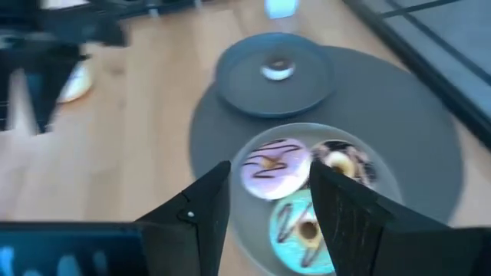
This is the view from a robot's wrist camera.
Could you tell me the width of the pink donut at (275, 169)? That'd be about 8.4 centimetres.
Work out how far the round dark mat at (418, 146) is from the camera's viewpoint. The depth is 33.0 centimetres.
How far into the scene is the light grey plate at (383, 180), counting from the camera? Maybe 28.8 centimetres.
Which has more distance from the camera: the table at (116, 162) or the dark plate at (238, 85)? I think the dark plate.
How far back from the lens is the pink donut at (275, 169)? Depth: 26.9 centimetres.
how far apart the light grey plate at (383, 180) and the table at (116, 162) About 35.4 centimetres, straight-line.
